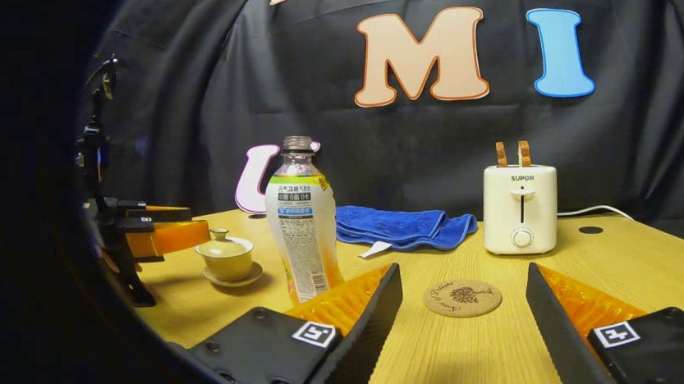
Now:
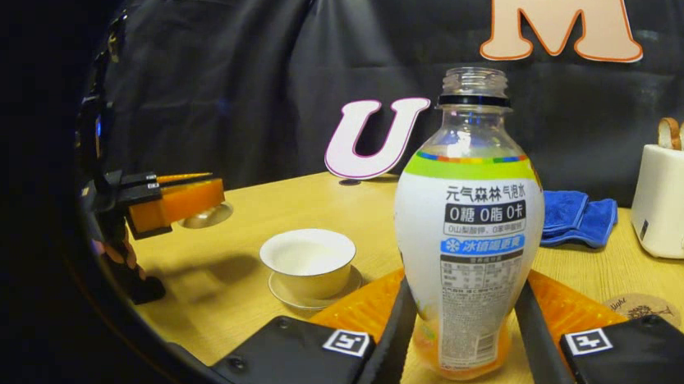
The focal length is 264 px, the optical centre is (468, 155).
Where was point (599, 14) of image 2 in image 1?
[452, 58]
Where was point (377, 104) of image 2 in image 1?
[276, 148]
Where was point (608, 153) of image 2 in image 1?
[467, 176]
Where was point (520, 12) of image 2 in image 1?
[387, 63]
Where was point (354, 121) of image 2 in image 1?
[257, 164]
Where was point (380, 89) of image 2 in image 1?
[277, 133]
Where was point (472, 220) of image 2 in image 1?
[283, 201]
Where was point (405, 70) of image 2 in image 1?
[299, 117]
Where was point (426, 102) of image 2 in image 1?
[314, 144]
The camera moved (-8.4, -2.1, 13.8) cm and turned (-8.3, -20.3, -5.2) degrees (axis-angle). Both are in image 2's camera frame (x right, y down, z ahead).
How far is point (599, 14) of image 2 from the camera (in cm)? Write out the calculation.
In image 1: (452, 58)
Lens distortion: too large to triangulate
Depth by eye: about 50.8 cm
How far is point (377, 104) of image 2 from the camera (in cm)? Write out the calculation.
In image 1: (276, 148)
Lens distortion: too large to triangulate
Depth by eye: about 83.0 cm
